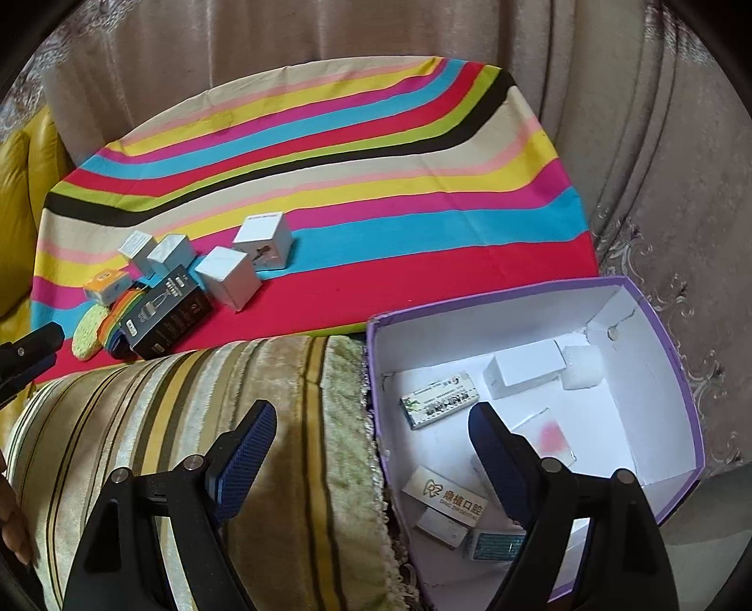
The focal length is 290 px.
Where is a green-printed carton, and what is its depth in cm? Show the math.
Location: (439, 392)
Edge pixels: (432, 382), (447, 416)
Span in pixels = √((447 − 432)² + (416 − 382)²) = 37 px
Real span ≈ 3.5 cm
Distance = focal length × real span / span in pixels = 290 × 3.5 / 37 = 27.4 cm
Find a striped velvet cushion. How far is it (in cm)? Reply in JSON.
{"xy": [234, 400], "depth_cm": 14.1}
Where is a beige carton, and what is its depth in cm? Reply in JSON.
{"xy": [448, 493], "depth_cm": 22.4}
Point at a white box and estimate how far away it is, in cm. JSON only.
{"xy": [524, 367], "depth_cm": 26.1}
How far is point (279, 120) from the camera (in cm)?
47.3
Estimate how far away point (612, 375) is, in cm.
26.8
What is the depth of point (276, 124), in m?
0.473
